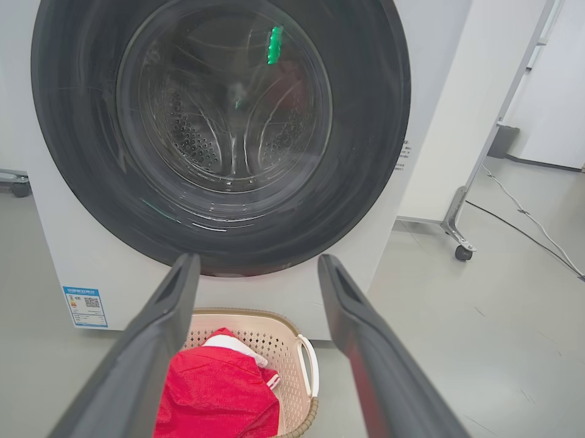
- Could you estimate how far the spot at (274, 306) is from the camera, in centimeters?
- About 56.4 centimeters from the camera.
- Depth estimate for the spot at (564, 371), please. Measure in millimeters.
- About 727 millimeters.
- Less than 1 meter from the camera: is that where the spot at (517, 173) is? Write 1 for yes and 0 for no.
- 0
